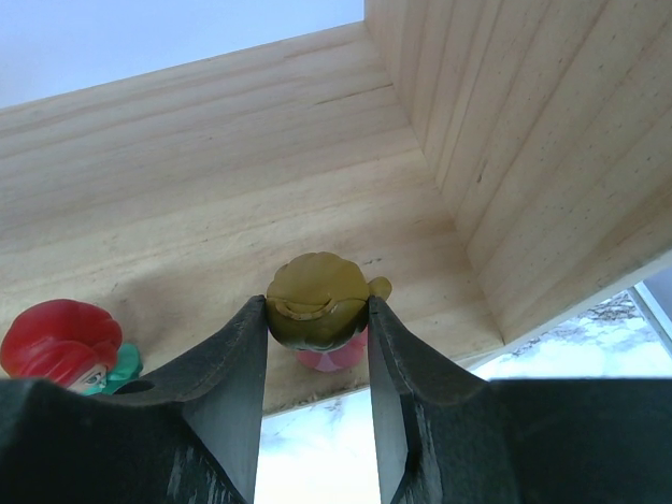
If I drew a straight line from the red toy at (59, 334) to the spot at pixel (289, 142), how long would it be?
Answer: about 134 mm
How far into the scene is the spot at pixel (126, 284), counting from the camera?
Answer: about 191 mm
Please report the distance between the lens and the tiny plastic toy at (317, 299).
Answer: about 125 mm
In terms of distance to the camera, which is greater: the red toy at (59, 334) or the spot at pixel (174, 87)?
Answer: the spot at pixel (174, 87)
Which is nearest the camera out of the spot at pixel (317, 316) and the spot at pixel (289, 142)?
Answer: the spot at pixel (317, 316)
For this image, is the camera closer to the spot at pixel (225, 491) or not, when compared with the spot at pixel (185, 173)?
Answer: yes
